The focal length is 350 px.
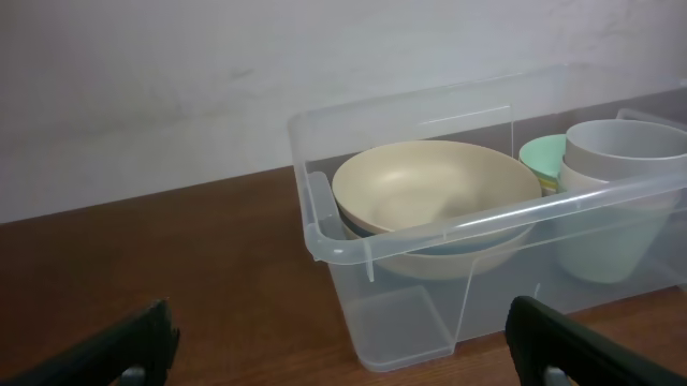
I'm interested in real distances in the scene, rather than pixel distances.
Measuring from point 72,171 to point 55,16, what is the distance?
0.769ft

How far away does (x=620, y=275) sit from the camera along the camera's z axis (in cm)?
26.3

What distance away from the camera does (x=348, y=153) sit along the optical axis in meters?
0.441

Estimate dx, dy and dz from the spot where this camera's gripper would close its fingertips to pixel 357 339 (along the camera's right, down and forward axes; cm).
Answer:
(1.0, 6.8, 14.7)

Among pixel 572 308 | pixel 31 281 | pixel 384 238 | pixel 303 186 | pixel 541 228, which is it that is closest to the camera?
pixel 384 238

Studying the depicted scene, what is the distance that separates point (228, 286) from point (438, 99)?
1.075ft

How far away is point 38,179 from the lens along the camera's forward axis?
0.570 m

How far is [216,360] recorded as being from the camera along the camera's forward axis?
291 mm

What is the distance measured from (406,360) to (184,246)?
319 millimetres

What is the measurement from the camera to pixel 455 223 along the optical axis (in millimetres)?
188

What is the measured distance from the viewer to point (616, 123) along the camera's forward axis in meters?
0.282

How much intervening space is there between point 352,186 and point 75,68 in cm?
46.1

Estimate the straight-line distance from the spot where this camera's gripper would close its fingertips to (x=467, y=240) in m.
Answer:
0.124

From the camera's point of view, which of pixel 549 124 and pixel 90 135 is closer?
pixel 549 124

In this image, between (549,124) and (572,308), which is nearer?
(572,308)

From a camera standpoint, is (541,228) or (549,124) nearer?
(541,228)

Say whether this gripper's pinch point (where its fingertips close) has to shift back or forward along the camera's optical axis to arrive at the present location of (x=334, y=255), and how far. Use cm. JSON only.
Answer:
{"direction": "forward", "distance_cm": 9.1}

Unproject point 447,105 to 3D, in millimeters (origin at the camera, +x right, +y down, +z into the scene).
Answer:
(127, -110, 434)

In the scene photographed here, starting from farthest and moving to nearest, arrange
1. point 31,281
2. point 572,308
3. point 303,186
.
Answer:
1. point 31,281
2. point 572,308
3. point 303,186

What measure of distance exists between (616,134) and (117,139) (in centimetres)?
65.8

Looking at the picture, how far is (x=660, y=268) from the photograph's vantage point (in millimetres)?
268

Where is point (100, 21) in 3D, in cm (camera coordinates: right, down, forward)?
(-34.7, -24.4, 48.9)

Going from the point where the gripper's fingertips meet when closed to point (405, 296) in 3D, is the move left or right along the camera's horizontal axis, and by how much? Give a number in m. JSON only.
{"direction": "right", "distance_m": 0.038}

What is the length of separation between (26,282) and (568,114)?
2.398 ft

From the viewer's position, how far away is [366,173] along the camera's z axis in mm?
407

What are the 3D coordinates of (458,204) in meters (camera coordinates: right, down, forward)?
(0.130, 0.012, 0.399)

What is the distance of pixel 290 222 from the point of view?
1.512 ft
